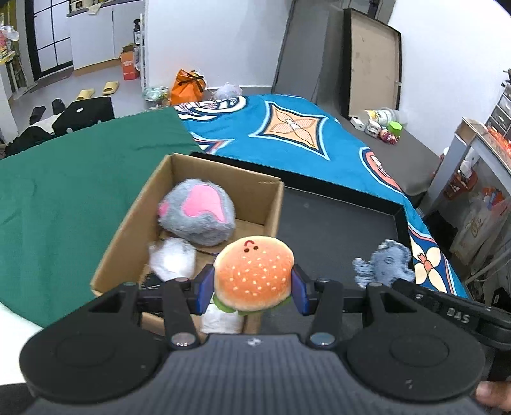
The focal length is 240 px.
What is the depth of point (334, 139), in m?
0.543
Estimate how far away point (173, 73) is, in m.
1.234
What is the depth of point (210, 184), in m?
0.279
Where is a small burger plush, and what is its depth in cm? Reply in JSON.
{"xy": [252, 268], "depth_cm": 12.7}
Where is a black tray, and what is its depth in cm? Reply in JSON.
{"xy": [331, 223], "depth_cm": 37.9}
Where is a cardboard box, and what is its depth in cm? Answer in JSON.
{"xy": [128, 55], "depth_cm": 142.8}
